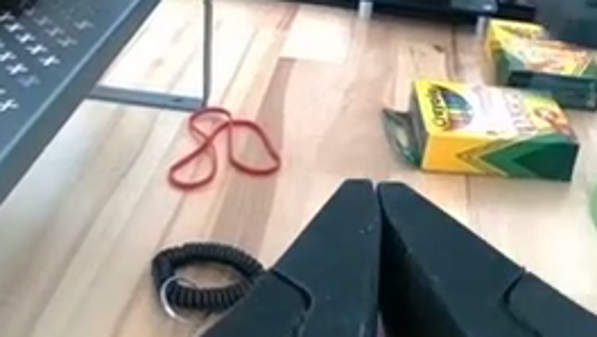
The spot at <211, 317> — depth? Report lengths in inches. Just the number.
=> 13.8
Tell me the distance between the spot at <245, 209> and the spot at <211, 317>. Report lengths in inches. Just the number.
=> 3.3
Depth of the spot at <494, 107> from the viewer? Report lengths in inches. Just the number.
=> 18.9
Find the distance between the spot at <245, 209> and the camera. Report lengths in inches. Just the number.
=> 16.5
